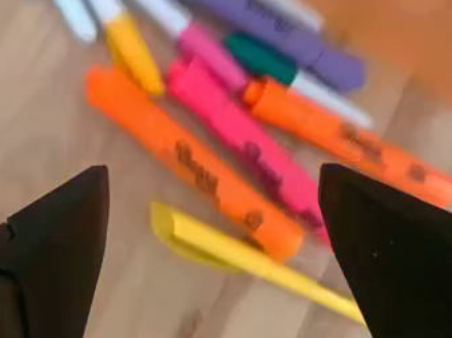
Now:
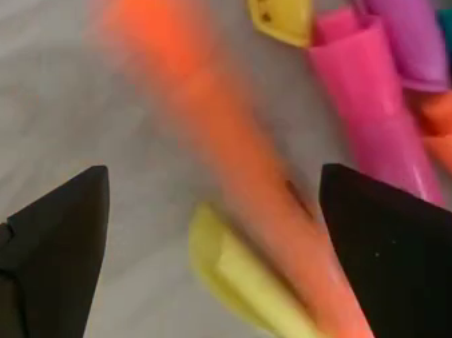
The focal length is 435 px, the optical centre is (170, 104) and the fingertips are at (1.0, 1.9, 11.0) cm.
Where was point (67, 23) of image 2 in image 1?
[33, 124]
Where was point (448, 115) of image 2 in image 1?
[253, 93]
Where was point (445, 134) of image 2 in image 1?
[256, 104]
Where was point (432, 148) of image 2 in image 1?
[256, 115]
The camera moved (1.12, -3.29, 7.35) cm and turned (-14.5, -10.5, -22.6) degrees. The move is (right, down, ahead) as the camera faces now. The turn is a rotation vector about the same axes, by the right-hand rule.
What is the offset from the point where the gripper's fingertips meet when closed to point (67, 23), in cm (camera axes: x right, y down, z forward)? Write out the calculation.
In image 1: (33, 124)
Lens distortion: small
Corrected for the turn = (33, 124) rotated by (14.5, 10.5, 22.6) degrees = (136, -23)
Shift in x = 136 − 67 = 69 px
Pixels from centre = 136 − 170 = -34 px
Depth = (focal length × move right − pixels from centre × move ahead) ÷ shift = (435 × 1.12 − (-34) × 7.35) ÷ 69 = (487.2 − (-249.9)) ÷ 69 = 737.1 ÷ 69 = 10.7 cm
Right of the camera = (x − centre x) × depth ÷ focal length = (67 − 170) × 10.7 ÷ 435 = -2.5 cm
Down from the camera = (y − centre y) × depth ÷ focal length = (23 − 104) × 10.7 ÷ 435 = -2.0 cm
From the fingertips = (right, down, depth) − fingertips = (-2.5, -2.0, 10.7) − (1.0, 1.9, 11.0) = (-3.5, -3.9, -0.3) cm
Between the fingers? no
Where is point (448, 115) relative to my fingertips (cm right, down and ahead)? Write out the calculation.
In image 1: (253, 93)
Lens distortion: small
Corrected for the turn = (253, 93) rotated by (14.5, 10.5, 22.6) degrees = (362, 32)
Shift in x = 362 − 448 = -86 px
Pixels from centre = 362 − 170 = 192 px
Depth = (focal length × move right − pixels from centre × move ahead) ÷ shift = (435 × 1.12 − 192 × 7.35) ÷ (-86) = (487.2 − 1411.2) ÷ (-86) = -924 ÷ (-86) = 10.7 cm
Right of the camera = (x − centre x) × depth ÷ focal length = (448 − 170) × 10.7 ÷ 435 = 6.8 cm
Down from the camera = (y − centre y) × depth ÷ focal length = (115 − 104) × 10.7 ÷ 435 = 0.3 cm
From the fingertips = (right, down, depth) − fingertips = (6.8, 0.3, 10.7) − (1.0, 1.9, 11.0) = (5.8, -1.6, -0.3) cm
Between the fingers? no
